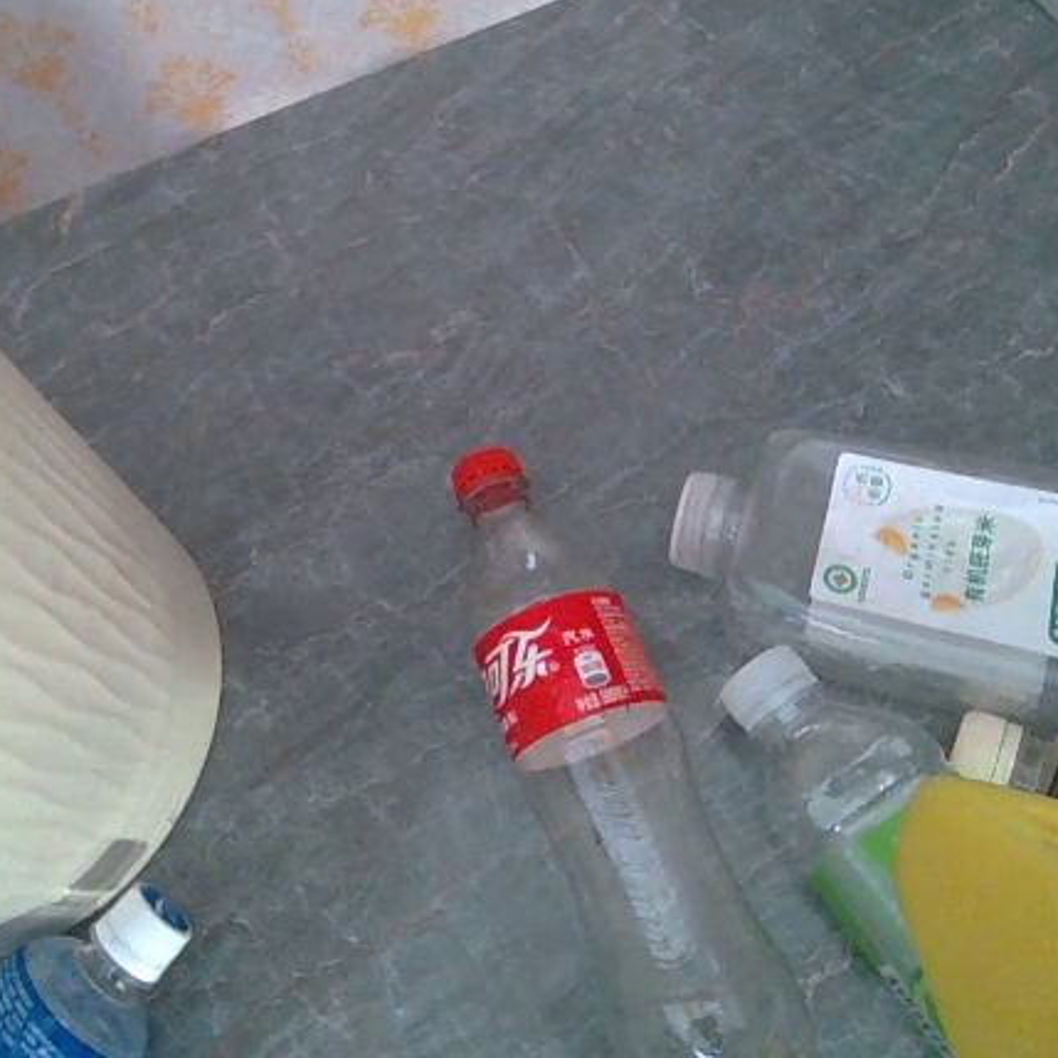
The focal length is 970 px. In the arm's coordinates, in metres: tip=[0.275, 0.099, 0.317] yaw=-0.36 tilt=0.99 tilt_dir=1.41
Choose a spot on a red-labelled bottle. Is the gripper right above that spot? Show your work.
Red-labelled bottle: pixel (568, 676)
Spot straight below the gripper: (647, 941)
Offset right in the picture ≈ -0.016 m
Offset up in the picture ≈ 0.084 m
Picture right, in the arm's axes = (cos(yaw), sin(yaw)) = (cos(-0.36), sin(-0.36)) = (0.936, -0.352)
Picture up, in the arm's axes = (-sin(yaw), cos(yaw)) = (0.352, 0.936)
Move = offset right × picture right + offset up × picture up = -0.016 × (0.936, -0.352) + 0.084 × (0.352, 0.936) = (0.015, 0.084) m
New position = tip + move = (0.275, 0.099) + (0.015, 0.084) = (0.290, 0.183) m
Length of the move = √(0.015² + 0.084²) = 0.085 m
Lined up (within 0.02 m)? 0.085 ≥ 0.02, so no
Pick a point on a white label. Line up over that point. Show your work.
White label: pixel (926, 565)
Spot straight below the gripper: (647, 941)
Offset right in the picture ≈ 0.110 m
Offset up in the picture ≈ 0.117 m
Picture right, in the arm's axes = (cos(yaw), sin(yaw)) = (cos(-0.36), sin(-0.36)) = (0.936, -0.352)
Picture up, in the arm's axes = (-sin(yaw), cos(yaw)) = (0.352, 0.936)
Move = offset right × picture right + offset up × picture up = 0.110 × (0.936, -0.352) + 0.117 × (0.352, 0.936) = (0.144, 0.071) m
New position = tip + move = (0.275, 0.099) + (0.144, 0.071) = (0.419, 0.170) m
Length of the move = √(0.144² + 0.071²) = 0.161 m
Already lined up (within 0.02 m)? 0.161 ≥ 0.02, so no
